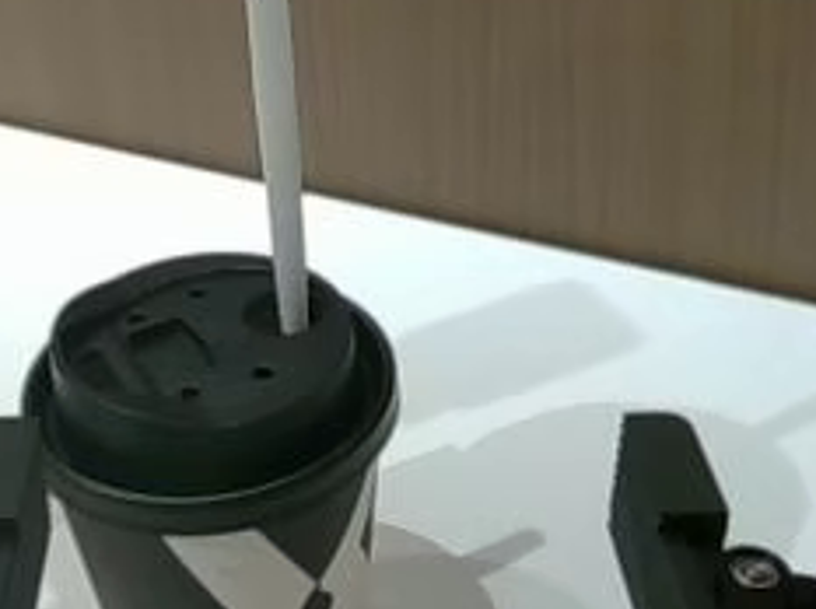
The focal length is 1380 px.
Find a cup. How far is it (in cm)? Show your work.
Location: (211, 442)
Endpoints: (79, 542), (382, 445)
Size in the image = √((382 − 79)² + (542 − 445)²) = 318 px
True size ≈ 7.4 cm
Depth = focal length × true size ÷ size in the image = 1380 × 7.4 ÷ 318 = 32.1 cm
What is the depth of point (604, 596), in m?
0.380
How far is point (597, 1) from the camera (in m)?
0.474
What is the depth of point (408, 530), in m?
0.410
